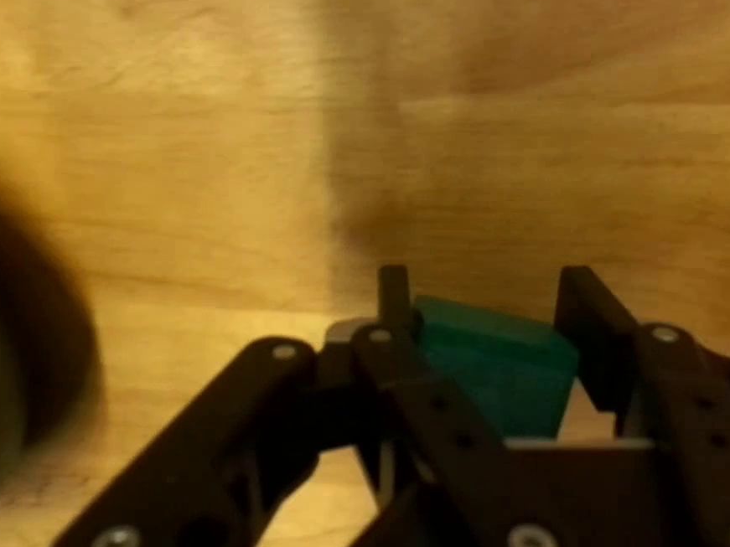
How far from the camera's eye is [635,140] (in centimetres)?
19.8

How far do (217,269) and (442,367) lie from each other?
11.5 centimetres

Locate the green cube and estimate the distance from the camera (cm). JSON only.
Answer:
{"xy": [497, 371], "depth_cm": 14.6}

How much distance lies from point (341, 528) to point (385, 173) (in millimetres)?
167

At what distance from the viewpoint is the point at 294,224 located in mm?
222

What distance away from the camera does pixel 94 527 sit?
3.02 inches

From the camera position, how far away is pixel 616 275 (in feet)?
0.706

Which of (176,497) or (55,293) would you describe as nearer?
(176,497)

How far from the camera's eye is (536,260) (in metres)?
0.217

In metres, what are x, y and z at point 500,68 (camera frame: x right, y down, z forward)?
(0.043, -0.066, 0.196)

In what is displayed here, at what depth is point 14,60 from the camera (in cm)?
21.3

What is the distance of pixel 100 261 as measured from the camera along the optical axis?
236 mm

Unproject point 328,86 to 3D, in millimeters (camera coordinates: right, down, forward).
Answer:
(-12, -62, 204)

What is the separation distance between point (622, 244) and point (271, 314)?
0.425 feet

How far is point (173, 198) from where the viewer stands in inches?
8.81

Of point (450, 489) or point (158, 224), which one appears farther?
point (158, 224)

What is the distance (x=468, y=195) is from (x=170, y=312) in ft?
0.401

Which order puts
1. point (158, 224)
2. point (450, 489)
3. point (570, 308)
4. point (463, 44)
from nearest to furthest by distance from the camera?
point (450, 489), point (570, 308), point (463, 44), point (158, 224)
